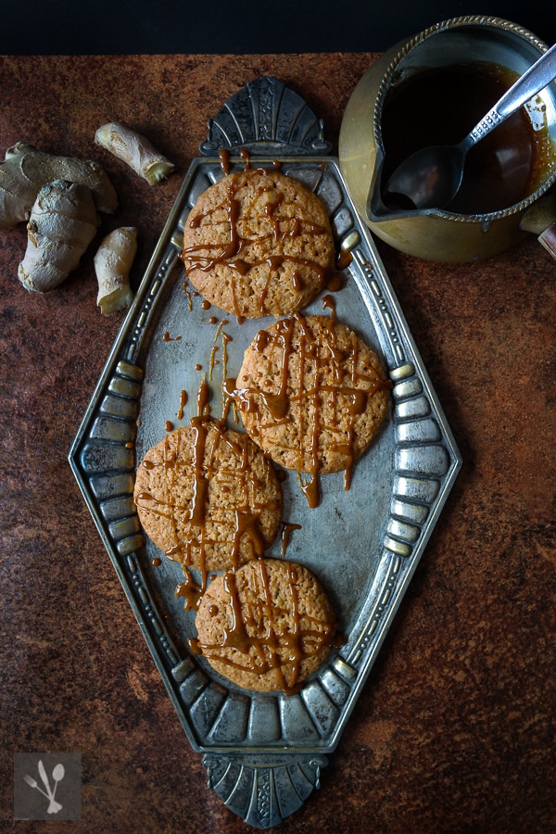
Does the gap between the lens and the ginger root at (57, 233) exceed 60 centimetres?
No
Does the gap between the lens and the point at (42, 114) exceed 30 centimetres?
Yes
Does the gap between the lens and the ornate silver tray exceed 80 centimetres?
No
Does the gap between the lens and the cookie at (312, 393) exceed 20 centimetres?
Yes
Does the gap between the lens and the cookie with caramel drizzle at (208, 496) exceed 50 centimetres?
No
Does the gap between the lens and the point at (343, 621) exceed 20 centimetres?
Yes
